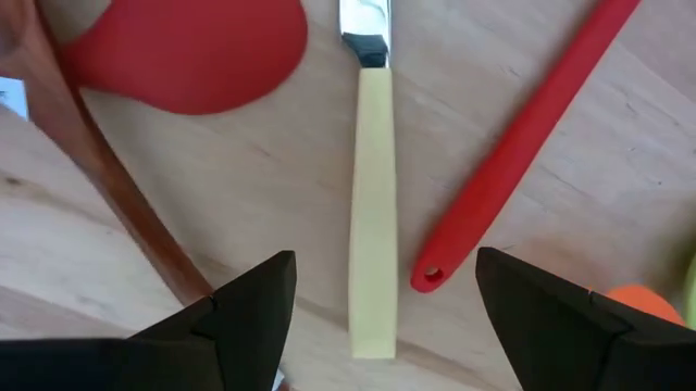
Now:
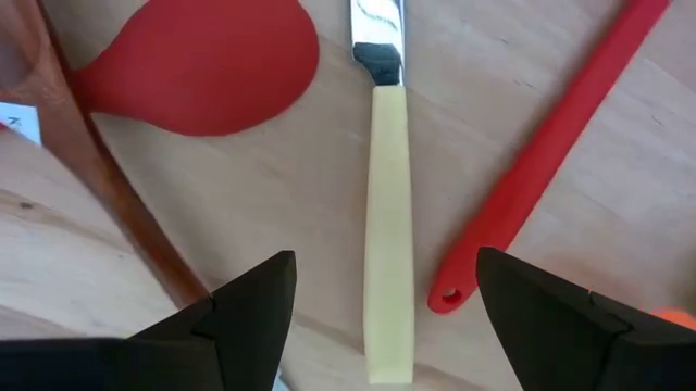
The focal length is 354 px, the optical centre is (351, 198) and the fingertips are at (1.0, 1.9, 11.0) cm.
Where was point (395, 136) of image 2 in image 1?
[381, 118]
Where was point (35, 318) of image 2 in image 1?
[25, 296]
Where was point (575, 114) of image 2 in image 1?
[555, 100]
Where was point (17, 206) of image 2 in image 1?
[5, 182]
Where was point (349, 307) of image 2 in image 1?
[334, 287]
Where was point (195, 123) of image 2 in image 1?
[183, 101]
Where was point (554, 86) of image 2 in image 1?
[535, 72]
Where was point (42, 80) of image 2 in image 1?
[29, 54]
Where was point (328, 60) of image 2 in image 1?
[316, 43]
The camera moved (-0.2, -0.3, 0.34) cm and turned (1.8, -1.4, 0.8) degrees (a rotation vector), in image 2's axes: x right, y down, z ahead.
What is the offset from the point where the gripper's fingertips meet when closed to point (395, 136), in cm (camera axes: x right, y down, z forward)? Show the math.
Match in image 1: (381, 118)
Lens distortion: small
With the camera's turn undone = (381, 118) rotated by (-1.8, 1.4, -0.8) degrees = (388, 129)
Parallax in x = 388 − 395 = -7 px, too small to triangulate
Estimated depth ≈ 11.6 cm
Right of the camera = (x − centre x) × depth ÷ focal length = (395 − 351) × 11.6 ÷ 354 = 1.4 cm
Down from the camera = (y − centre y) × depth ÷ focal length = (136 − 198) × 11.6 ÷ 354 = -2.0 cm
From the fingertips = (right, down, depth) − fingertips = (1.4, -2.0, 11.6) − (1.0, 1.9, 11.0) = (0.4, -3.9, 0.6) cm
Between the fingers? no
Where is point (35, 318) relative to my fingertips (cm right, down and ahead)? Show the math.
Match in image 1: (25, 296)
Lens distortion: small
With the camera's turn undone = (25, 296) rotated by (-1.8, 1.4, -0.8) degrees = (39, 310)
Parallax in y = 310 − 318 = -8 px, too small to triangulate
Estimated depth ≈ 13.9 cm
Right of the camera ≈ -12.6 cm
Down from the camera ≈ 4.8 cm
From the fingertips = (right, down, depth) − fingertips = (-12.6, 4.8, 13.9) − (1.0, 1.9, 11.0) = (-13.6, 2.9, 2.9) cm
Between the fingers? no
